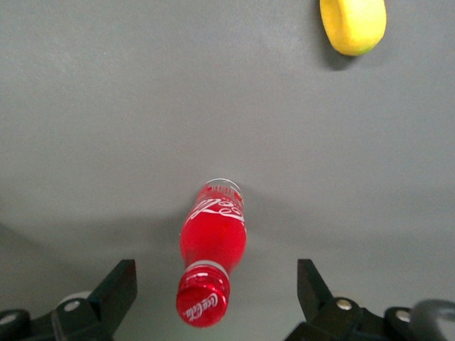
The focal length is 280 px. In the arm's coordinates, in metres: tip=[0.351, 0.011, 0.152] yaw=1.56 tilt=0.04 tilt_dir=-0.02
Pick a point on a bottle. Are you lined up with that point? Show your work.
Bottle: at (214, 232)
Where the gripper would land: (213, 264)
Gap right in the picture: about -0.002 m
Gap up in the picture: about 0.006 m
Picture right, in the arm's axes = (cos(yaw), sin(yaw)) = (cos(1.56), sin(1.56)) = (0.011, 1.000)
Picture up, in the arm's axes = (-sin(yaw), cos(yaw)) = (-1.000, 0.011)
Move = gap right * picture right + gap up * picture up = -0.002 * (0.011, 1.000) + 0.006 * (-1.000, 0.011) = (-0.006, -0.002) m
Goal = tip + move = (0.351, 0.011) + (-0.006, -0.002) = (0.345, 0.009) m
Length of the move = sqrt((-0.006)^2 + (-0.002)^2) = 0.006 m
Lined up (within 0.02 m)? 0.006 < 0.02, so yes
